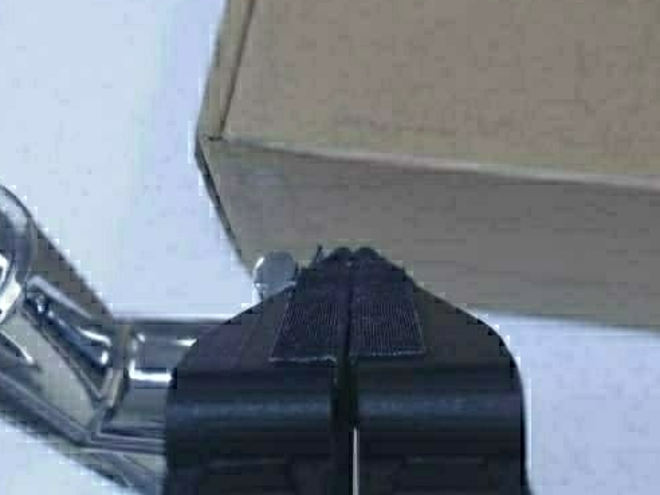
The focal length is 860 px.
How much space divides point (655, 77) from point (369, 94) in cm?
10.9

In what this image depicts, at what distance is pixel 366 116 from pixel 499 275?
10.4 cm

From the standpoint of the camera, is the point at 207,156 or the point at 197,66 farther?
the point at 197,66

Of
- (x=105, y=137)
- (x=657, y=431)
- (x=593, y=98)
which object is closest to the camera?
(x=593, y=98)

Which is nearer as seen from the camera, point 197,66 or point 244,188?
point 244,188

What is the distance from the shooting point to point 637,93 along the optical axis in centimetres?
31.4

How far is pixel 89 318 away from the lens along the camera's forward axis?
0.628ft

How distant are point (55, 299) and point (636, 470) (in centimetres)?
29.9

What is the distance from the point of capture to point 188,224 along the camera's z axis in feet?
1.486

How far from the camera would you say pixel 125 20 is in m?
0.511

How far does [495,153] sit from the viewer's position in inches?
12.18

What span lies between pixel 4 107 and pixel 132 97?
73mm

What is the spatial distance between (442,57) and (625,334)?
0.173 metres

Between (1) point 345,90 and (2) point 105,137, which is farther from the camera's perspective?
(2) point 105,137

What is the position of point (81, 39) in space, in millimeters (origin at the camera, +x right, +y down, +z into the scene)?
(-145, -122, 508)

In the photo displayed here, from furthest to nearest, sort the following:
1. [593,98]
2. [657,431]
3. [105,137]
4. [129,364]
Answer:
1. [105,137]
2. [657,431]
3. [593,98]
4. [129,364]

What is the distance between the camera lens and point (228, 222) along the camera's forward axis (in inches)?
15.04

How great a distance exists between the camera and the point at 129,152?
0.474m

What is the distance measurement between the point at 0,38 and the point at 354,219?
0.282 meters

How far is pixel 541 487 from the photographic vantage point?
0.386 meters

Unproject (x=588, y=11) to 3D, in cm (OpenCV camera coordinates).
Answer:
(10.2, -9.4, 33.2)

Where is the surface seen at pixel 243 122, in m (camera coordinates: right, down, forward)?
(-0.032, -0.047, 0.325)

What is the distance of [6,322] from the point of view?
6.49 inches
